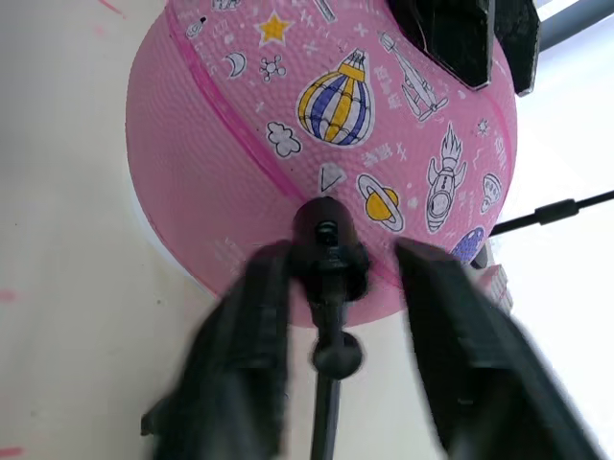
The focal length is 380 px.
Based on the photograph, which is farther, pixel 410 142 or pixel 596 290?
pixel 596 290

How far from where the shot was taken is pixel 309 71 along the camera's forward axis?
105 mm

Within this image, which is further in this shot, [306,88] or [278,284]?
[306,88]

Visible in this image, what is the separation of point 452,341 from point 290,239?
0.064m

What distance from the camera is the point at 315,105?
10.6 centimetres

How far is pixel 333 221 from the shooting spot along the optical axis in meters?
0.099

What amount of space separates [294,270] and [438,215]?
59 millimetres

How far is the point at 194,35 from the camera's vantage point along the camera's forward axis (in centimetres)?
11.1

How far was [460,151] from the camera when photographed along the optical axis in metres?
0.123

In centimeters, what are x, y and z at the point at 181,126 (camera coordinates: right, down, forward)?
(-4.0, -3.2, 11.6)

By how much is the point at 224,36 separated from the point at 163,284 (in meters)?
0.129

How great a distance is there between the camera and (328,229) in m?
0.097

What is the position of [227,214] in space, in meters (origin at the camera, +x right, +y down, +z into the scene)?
(-0.027, -0.004, 0.122)

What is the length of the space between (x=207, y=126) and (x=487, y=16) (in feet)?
0.300

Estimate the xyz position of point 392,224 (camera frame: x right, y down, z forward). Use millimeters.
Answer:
(26, -1, 119)

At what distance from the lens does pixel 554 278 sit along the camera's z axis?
703 mm

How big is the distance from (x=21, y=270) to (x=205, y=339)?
12.5 cm

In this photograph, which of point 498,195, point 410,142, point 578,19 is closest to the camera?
point 410,142

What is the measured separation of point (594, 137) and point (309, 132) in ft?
2.811

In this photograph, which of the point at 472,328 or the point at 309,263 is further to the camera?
the point at 309,263

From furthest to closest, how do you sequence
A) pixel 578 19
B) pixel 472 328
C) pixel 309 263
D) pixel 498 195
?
1. pixel 578 19
2. pixel 498 195
3. pixel 309 263
4. pixel 472 328

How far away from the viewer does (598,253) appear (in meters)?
0.672

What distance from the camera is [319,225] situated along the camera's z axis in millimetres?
98
